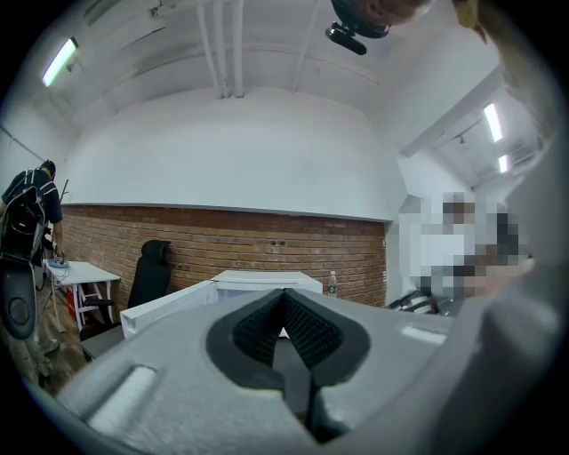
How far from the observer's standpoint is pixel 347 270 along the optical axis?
3.498ft

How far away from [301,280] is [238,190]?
0.742 meters

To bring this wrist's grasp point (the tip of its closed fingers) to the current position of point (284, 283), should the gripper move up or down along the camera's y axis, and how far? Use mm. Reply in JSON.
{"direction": "down", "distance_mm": 178}

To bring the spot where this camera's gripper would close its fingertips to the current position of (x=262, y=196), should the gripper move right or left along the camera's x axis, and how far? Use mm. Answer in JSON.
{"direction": "left", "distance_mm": 169}

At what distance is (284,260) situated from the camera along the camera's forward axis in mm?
1009

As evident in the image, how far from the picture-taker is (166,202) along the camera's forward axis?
0.824 meters

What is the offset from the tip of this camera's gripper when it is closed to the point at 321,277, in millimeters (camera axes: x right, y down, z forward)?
(284, 362, 912)

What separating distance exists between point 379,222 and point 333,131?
1.077m

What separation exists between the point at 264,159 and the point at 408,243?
59.62 inches

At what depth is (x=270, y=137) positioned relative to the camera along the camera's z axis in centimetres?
106.6

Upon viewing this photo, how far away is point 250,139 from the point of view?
40.64 inches

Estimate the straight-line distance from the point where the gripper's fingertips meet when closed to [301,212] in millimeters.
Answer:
907

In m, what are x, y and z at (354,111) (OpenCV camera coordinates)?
(0.955, -1.591, 1.395)

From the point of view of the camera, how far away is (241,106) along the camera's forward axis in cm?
111.3

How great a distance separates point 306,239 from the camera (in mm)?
1068

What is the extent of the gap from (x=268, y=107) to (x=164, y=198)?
1.344 metres

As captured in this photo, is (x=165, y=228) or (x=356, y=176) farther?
(x=356, y=176)

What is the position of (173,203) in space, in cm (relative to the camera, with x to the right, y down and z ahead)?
(-83.6, -17.5, 83.3)

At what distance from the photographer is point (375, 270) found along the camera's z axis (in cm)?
111.0

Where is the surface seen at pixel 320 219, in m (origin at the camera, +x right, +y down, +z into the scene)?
(0.301, -0.054, 1.121)

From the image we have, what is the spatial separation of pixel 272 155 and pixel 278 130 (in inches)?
12.68

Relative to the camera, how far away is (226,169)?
0.944 m

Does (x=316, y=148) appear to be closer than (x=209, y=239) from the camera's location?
No

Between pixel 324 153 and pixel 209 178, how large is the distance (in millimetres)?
1000
